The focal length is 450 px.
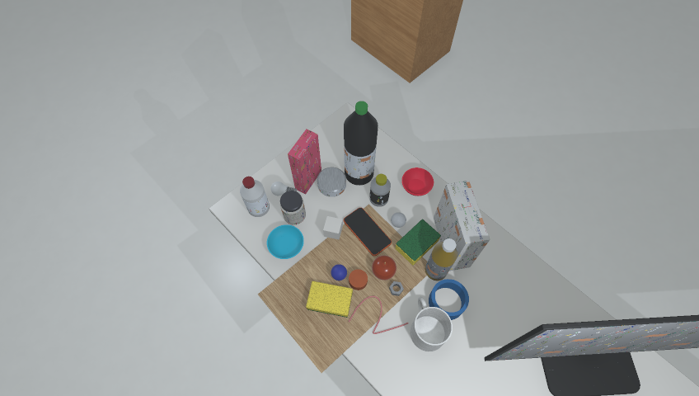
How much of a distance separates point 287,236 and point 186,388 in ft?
2.671

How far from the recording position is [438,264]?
1.098m

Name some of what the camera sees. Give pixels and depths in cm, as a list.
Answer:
- bottle (441,260): 107.9 cm
- jar (293,207): 119.3 cm
- can (331,181): 129.9 cm

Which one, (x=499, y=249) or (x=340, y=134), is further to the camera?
(x=340, y=134)

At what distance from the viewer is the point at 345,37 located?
96.76 inches

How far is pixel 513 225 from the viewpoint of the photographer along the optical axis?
193.5 cm

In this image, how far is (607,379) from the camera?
1.075 metres

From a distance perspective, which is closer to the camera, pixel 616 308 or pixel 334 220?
pixel 334 220

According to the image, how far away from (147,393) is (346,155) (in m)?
1.165

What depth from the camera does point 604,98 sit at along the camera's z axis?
2260mm

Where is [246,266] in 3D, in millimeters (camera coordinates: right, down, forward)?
(-422, 280, 1851)

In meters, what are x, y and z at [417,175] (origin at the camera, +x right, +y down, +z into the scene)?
(0.202, -0.067, 1.338)

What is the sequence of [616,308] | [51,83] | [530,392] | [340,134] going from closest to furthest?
[530,392], [340,134], [616,308], [51,83]

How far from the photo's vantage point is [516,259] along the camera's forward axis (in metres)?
1.226

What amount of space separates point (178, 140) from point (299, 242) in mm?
1196

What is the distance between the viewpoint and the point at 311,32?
97.45 inches

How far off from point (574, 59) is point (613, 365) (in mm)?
1808

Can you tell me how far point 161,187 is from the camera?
202.2 centimetres
